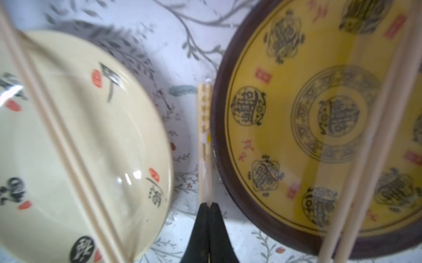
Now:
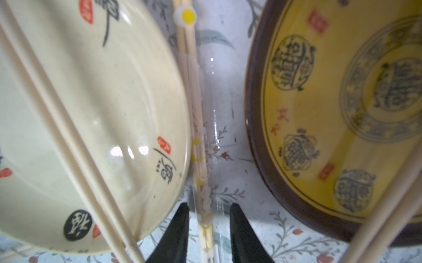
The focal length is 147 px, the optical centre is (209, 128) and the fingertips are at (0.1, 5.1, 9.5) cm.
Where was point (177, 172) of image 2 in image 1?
[164, 197]
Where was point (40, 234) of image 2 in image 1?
[49, 259]
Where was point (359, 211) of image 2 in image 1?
[327, 226]
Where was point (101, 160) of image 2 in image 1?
[103, 190]
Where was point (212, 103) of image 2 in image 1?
[191, 138]
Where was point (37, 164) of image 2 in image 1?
[52, 196]
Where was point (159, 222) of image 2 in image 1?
[150, 243]
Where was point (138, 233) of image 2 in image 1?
[132, 255]
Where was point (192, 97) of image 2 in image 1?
[174, 135]
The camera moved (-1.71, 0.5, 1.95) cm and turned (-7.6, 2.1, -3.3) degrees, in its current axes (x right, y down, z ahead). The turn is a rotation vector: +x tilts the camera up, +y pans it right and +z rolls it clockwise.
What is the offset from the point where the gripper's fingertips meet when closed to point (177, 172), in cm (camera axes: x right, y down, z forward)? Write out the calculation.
Same point in image 1: (164, 197)
Lens distortion: small
Without the rotation = (164, 197) rotated by (7.6, -2.1, 3.3) degrees = (157, 172)
Shift in x = 157 - 177 = -20 px
Pixels from centre = 157 - 209 = -52 px
Depth = (focal length × move right - pixels from centre × move ahead) / shift = (147 × (-1.71) - (-52) × 1.95) / (-20) = (-251.37 - (-101.4)) / (-20) = -149.97 / (-20) = 7.5 cm
Right of the camera = (x - centre x) × depth / focal length = (177 - 209) × 7.5 / 147 = -1.6 cm
Down from the camera = (y - centre y) × depth / focal length = (172 - 128) × 7.5 / 147 = 2.2 cm
Offset = (right, down, depth) - fingertips = (-1.6, 2.2, 7.5) - (0.1, 5.1, 9.5) = (-1.7, -2.9, -2.0) cm
Between the fingers? no
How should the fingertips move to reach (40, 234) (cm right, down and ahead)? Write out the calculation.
Same point in image 1: (49, 259)
Lens distortion: small, but non-square pixels can throw off triangulation
Estimated depth ≈ 9.3 cm
Right of the camera ≈ -10.7 cm
Down from the camera ≈ 6.3 cm
Offset = (right, down, depth) - fingertips = (-10.7, 6.3, 9.3) - (0.1, 5.1, 9.5) = (-10.8, 1.2, -0.2) cm
Between the fingers? no
